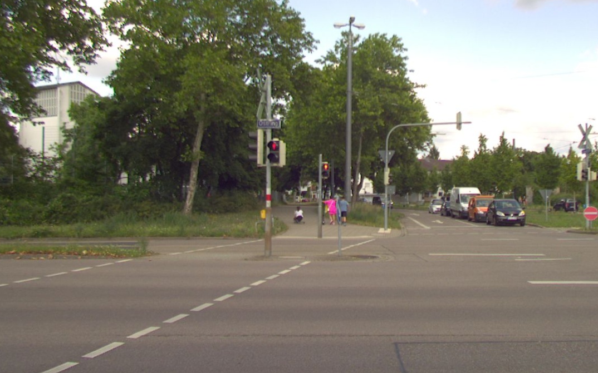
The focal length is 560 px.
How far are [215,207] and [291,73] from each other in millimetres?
10555

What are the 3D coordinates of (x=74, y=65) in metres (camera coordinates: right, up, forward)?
(-10.51, 5.54, 26.82)

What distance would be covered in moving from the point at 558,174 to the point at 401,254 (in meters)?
50.2

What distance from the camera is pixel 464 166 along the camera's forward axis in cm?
5881

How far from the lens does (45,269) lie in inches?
445

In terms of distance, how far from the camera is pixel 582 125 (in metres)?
27.0

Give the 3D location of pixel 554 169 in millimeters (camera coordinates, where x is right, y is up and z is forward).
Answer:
(27849, 1856, 58764)

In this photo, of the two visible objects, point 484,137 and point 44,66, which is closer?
point 44,66

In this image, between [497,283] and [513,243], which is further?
[513,243]

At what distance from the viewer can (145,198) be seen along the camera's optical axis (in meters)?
31.4

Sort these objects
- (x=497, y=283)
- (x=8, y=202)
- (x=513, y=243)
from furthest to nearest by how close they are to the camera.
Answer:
(x=8, y=202) > (x=513, y=243) > (x=497, y=283)

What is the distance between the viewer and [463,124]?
27373 millimetres

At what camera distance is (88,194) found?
32254mm

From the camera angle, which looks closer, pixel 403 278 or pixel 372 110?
pixel 403 278

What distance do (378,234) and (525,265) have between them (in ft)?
46.4

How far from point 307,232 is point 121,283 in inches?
632

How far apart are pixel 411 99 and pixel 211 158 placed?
584 inches

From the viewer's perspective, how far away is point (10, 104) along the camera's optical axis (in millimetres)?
30871

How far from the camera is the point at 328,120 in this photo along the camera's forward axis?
37.4 meters

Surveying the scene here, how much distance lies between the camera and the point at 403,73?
39199 millimetres

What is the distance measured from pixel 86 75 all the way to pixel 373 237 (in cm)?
1507

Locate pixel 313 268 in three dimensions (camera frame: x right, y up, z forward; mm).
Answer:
(326, -1645, 11405)

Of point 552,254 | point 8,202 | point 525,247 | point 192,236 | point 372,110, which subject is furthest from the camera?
point 372,110
